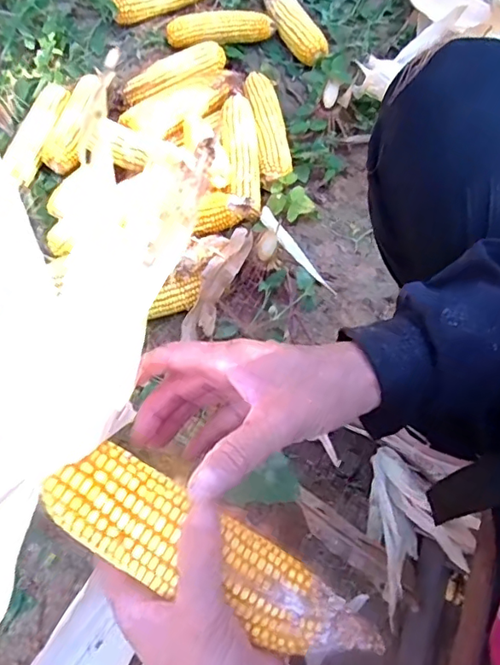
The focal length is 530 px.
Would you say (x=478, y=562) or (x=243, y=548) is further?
(x=478, y=562)

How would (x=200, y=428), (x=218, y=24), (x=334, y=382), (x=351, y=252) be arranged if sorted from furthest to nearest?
(x=218, y=24)
(x=351, y=252)
(x=200, y=428)
(x=334, y=382)

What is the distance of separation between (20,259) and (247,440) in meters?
0.580

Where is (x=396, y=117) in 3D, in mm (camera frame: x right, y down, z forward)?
(109, -160, 391)

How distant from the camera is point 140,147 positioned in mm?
727

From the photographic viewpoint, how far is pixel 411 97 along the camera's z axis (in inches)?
15.09

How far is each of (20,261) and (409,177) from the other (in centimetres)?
55.3

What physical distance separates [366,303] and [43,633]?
551 mm

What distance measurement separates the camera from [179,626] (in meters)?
0.265

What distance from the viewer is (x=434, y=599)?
564mm

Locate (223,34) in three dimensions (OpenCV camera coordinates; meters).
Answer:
(-0.045, -0.506, 0.892)

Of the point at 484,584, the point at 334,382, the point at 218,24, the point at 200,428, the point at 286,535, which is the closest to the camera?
the point at 334,382

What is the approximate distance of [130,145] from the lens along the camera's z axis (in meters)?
0.735

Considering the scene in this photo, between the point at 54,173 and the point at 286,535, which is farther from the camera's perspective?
the point at 54,173

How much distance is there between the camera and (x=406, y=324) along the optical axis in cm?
30.9

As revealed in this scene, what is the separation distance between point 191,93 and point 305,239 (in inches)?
11.32

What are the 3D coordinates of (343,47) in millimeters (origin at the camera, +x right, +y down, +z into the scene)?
(159, -484, 890)

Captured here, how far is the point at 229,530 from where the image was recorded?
0.972ft

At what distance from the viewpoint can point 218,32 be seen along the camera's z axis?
2.919 ft

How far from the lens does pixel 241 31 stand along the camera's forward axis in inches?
35.18

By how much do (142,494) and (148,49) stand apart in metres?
0.842

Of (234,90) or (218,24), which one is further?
(218,24)

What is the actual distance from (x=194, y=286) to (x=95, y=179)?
0.749ft
